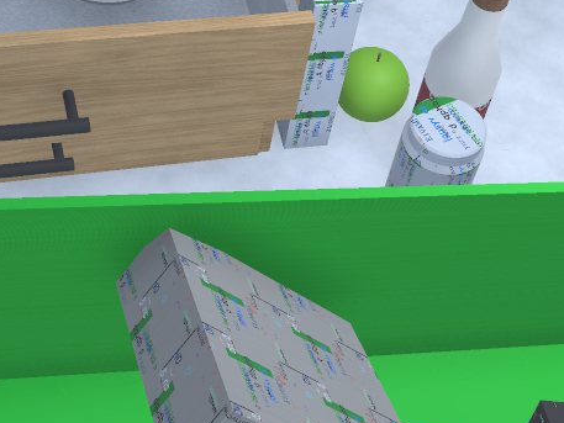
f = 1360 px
measured depth of the spot at pixel (562,168) (meters)	1.24
measured depth of the box seen at (256,379) (meters)	0.80
measured depth of the spot at pixel (497,179) (meters)	1.22
measured depth of the spot at pixel (511,308) (meters)	1.06
measured depth of the spot at pixel (418,179) (meters)	1.05
measured depth of the spot at pixel (411,146) (meters)	1.05
depth to the spot at pixel (380,157) (meters)	1.22
